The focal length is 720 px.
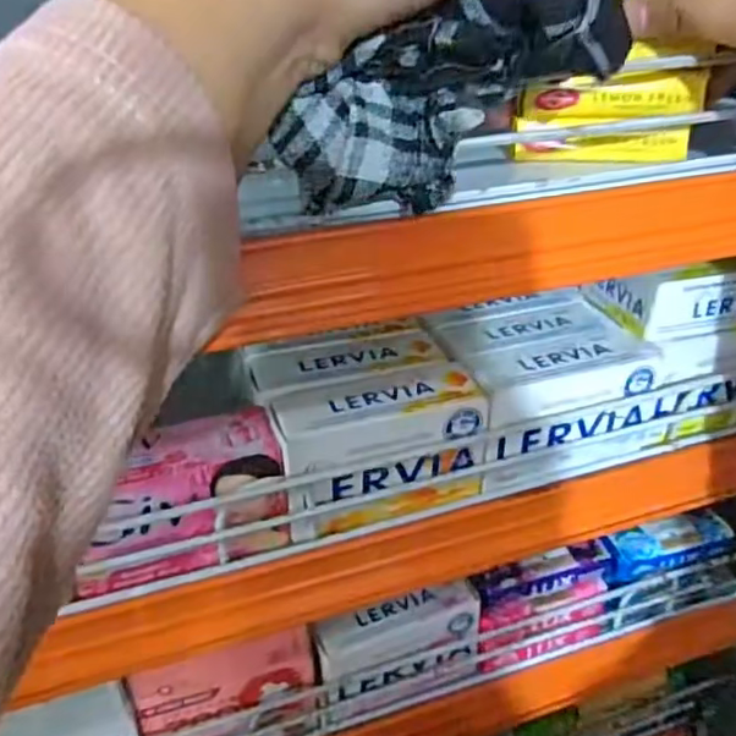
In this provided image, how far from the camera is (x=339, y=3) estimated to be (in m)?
0.205

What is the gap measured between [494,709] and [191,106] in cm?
40.2

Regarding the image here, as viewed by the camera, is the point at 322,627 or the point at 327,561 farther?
the point at 322,627

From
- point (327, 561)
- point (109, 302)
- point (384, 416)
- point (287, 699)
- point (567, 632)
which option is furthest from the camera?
point (567, 632)

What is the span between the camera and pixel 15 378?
0.440ft

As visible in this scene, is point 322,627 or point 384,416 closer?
point 384,416

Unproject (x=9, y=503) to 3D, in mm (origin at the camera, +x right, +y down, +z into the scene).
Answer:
(-66, 25, 133)

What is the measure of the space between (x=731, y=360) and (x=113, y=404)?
327 mm

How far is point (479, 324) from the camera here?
37.4 cm

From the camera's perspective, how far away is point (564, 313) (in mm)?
385

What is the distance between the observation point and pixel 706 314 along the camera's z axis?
358 millimetres

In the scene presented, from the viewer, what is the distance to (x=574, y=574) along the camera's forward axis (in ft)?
1.401

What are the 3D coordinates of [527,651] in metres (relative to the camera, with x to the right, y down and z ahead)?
(0.097, 0.171, 0.436)

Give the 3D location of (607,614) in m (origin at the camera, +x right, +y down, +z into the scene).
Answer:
(0.149, 0.154, 0.450)

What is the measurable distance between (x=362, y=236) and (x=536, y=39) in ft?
0.285

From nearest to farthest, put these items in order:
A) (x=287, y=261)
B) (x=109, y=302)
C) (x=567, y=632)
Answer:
1. (x=109, y=302)
2. (x=287, y=261)
3. (x=567, y=632)

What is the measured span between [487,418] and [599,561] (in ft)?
0.535

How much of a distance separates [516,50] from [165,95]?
0.123 metres

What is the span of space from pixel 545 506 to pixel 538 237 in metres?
0.154

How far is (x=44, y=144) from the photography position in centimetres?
14.7

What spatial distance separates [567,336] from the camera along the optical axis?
36.2cm

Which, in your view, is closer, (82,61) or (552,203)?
(82,61)

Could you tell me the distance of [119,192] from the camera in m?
0.155
